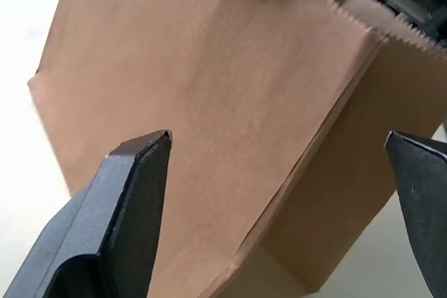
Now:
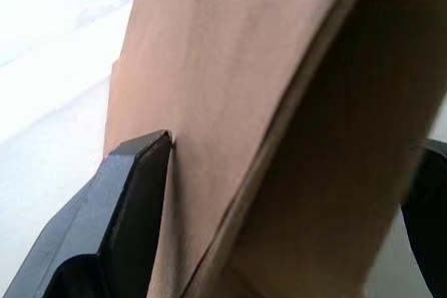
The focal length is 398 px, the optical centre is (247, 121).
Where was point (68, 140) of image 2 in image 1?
[21, 141]
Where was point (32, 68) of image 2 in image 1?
out of view
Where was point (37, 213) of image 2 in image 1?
out of view
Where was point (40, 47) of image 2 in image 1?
out of view
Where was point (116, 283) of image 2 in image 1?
on the gripper
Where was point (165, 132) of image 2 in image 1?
on the gripper
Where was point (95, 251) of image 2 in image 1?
on the gripper
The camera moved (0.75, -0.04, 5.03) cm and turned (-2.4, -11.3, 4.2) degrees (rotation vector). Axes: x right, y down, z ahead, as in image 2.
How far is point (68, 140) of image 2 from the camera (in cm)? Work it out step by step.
In image 1: (21, 141)
Lens distortion: small
Corrected for the turn = (21, 141) rotated by (2.4, 11.3, -4.2) degrees = (117, 136)
Shift in x = 117 − 68 = 49 px
Pixels from centre = 117 − 247 = -130 px
Depth = (focal length × move right − pixels from centre × move ahead) / shift = (398 × 0.75 − (-130) × 5.03) / 49 = (298.5 − (-653.9)) / 49 = 952.4 / 49 = 19.4 cm
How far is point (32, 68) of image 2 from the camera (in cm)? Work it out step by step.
In image 1: out of view, so can't triangulate
Depth ≈ 24.4 cm
